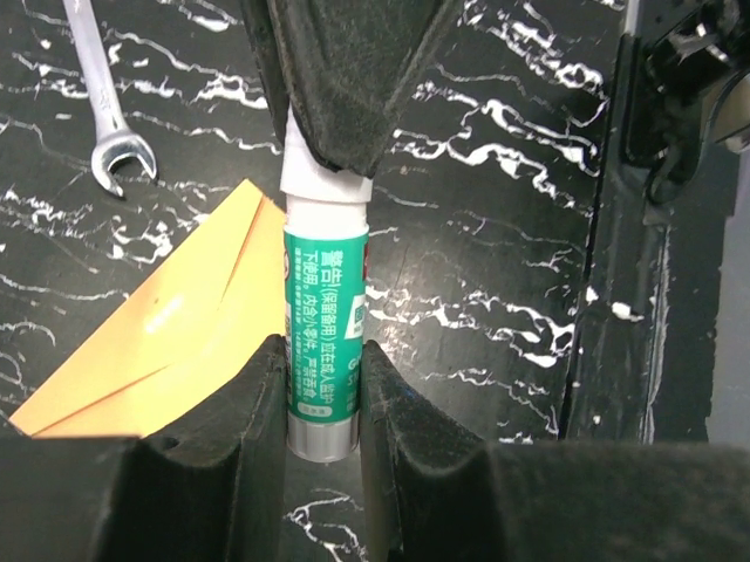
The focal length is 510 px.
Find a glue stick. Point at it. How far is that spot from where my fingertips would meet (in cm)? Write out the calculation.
Where the fingertips would meet: pixel (323, 346), depth: about 14.9 cm
Glue stick: pixel (328, 196), depth: about 10.4 cm
Forward = object depth - fingertip depth = 10.4 - 14.9 = -4.5 cm
Right of the fingertips: about 0.2 cm
Down from the fingertips: about -3.6 cm
Straight-line distance = sqrt(forward^2 + right^2 + down^2) = sqrt((-4.5)^2 + 0.2^2 + (-3.6)^2) = 5.8 cm
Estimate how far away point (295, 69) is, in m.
0.09
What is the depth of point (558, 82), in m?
0.44
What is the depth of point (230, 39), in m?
0.39
